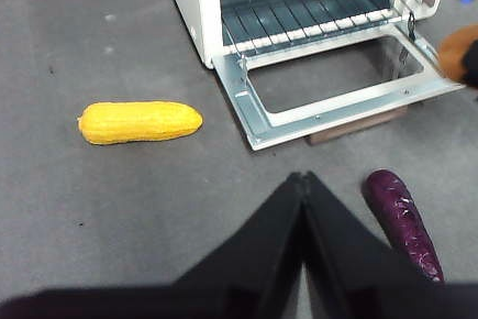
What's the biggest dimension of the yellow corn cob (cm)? Best guess, 14 cm.
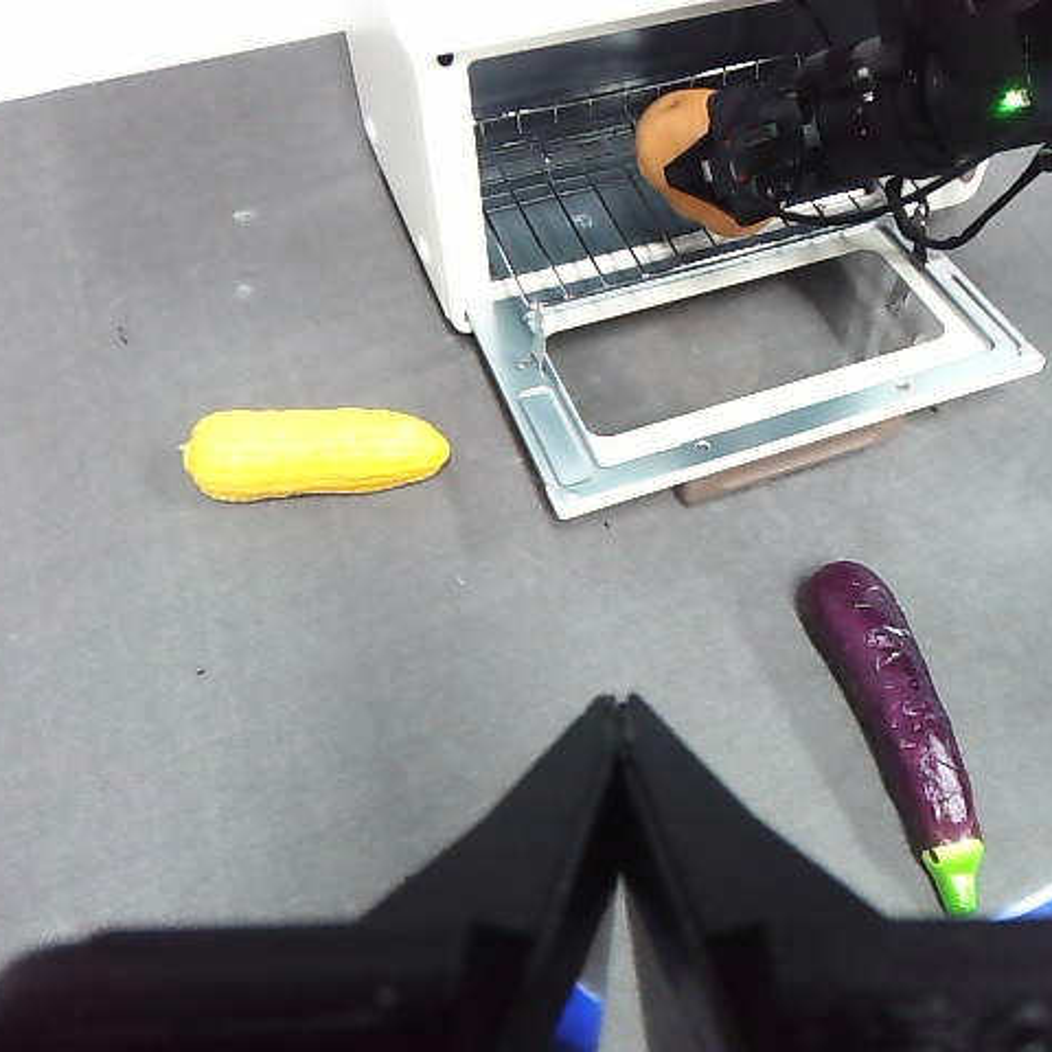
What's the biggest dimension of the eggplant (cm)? Best guess, 15 cm.
